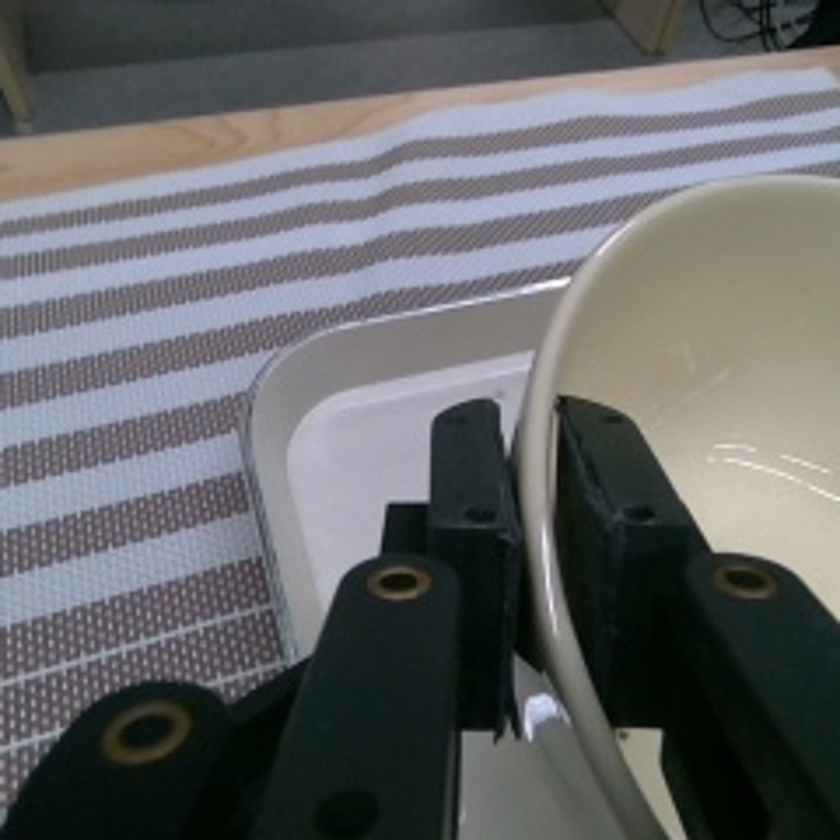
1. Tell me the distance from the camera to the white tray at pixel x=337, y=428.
0.19 m
